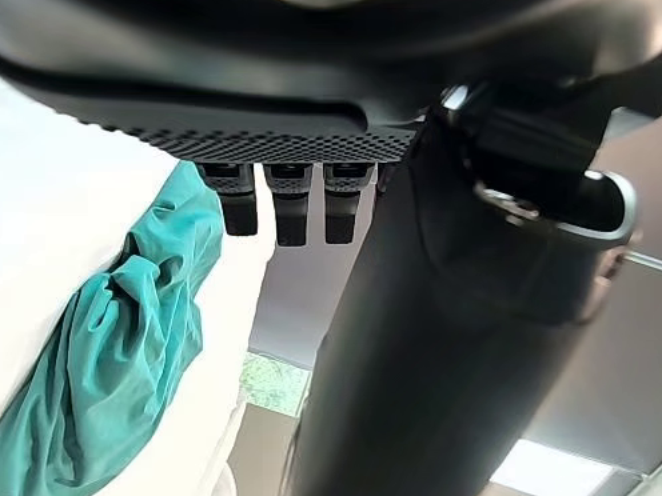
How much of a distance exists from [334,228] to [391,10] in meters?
0.15

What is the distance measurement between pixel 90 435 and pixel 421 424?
32.8cm

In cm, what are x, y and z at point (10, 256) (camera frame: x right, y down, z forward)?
(-19.3, 0.5, 23.9)

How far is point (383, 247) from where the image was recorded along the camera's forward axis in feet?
0.22

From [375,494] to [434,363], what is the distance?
32mm

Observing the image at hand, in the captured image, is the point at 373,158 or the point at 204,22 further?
the point at 373,158

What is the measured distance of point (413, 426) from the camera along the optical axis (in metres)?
0.07

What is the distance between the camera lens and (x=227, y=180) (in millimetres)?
149

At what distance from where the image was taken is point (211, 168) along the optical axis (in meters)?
0.14

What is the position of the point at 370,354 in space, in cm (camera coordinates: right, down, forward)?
(0.7, 1.8, 7.0)

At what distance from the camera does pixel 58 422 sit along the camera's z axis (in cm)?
29.0

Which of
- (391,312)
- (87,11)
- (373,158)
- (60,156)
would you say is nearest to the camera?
(87,11)

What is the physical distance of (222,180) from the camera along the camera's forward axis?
149mm

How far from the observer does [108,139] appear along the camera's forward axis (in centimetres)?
33.6

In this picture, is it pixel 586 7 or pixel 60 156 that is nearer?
pixel 586 7

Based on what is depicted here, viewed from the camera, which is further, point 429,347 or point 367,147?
point 367,147

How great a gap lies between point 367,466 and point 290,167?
0.10m

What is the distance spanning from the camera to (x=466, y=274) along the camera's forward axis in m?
0.06

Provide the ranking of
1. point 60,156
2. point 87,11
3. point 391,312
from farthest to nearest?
point 60,156 → point 391,312 → point 87,11

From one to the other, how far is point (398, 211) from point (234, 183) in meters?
0.10

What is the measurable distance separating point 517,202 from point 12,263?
28.5cm

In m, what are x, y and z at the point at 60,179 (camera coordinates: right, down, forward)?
(-0.191, -0.049, 0.280)

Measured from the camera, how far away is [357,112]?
0.208ft
